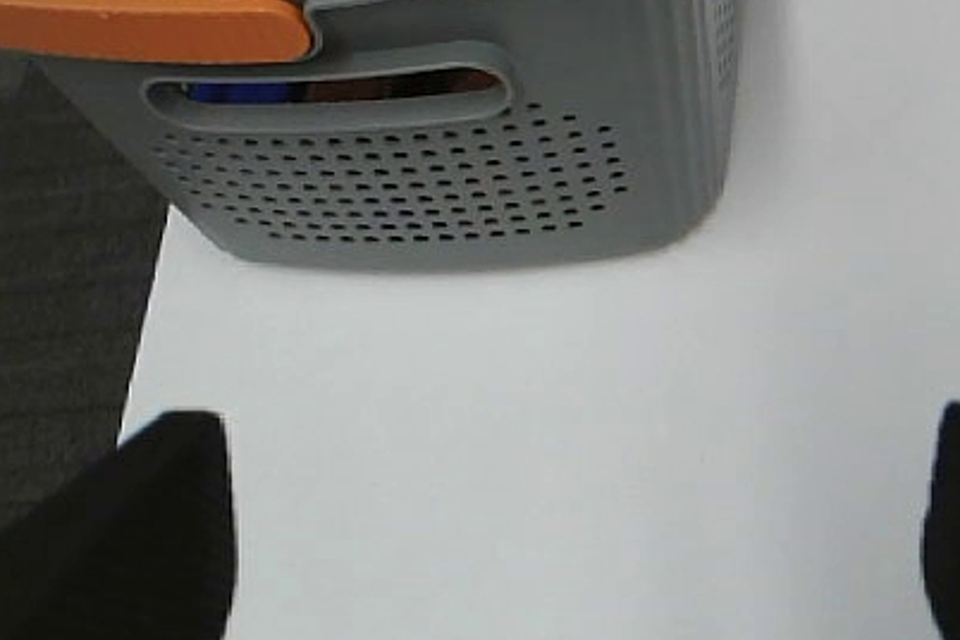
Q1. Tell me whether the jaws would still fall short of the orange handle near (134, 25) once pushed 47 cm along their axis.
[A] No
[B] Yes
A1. [A] No

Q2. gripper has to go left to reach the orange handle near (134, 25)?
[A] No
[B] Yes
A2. [B] Yes

